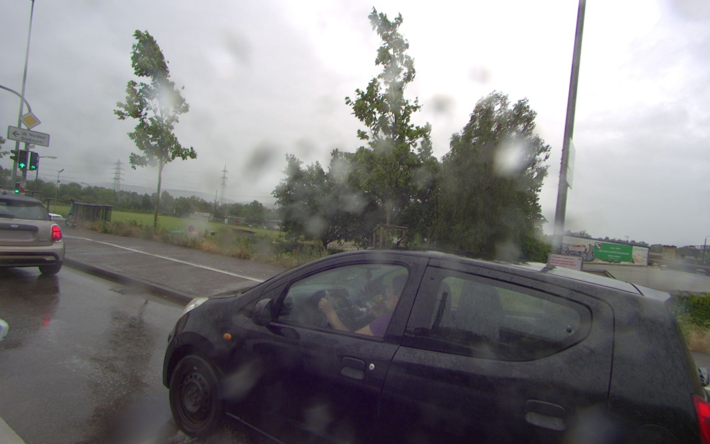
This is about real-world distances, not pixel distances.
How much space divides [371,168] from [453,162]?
23.5 m

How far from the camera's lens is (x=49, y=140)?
60.4 ft

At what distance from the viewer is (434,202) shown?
37.6 m

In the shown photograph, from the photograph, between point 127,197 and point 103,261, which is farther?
point 127,197

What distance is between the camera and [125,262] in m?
8.90

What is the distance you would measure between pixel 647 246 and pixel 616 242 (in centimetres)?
320

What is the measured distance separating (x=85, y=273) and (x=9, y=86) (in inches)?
592

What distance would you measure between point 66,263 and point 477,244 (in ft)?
95.8

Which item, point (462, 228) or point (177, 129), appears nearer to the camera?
point (177, 129)

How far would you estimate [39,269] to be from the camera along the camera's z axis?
6.38 meters

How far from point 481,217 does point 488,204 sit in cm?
504

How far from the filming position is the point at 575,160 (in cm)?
728

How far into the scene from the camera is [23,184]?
17.7 metres

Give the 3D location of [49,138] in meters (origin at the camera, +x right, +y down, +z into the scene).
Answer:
(-14.91, -3.93, 18.41)

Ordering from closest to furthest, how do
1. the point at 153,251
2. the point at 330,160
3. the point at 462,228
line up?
the point at 153,251 → the point at 462,228 → the point at 330,160

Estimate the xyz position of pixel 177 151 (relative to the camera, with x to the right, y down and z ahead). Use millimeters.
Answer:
(-7715, -2923, 16270)

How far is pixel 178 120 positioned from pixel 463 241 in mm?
23795

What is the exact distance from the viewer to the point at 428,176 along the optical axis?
1007 cm

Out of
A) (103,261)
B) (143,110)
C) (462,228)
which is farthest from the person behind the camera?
(462,228)

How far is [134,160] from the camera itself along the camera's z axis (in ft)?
54.8

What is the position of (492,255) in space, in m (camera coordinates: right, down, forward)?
(13.02, 3.05, 34.97)

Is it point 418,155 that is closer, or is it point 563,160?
point 563,160

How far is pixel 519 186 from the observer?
1354 inches
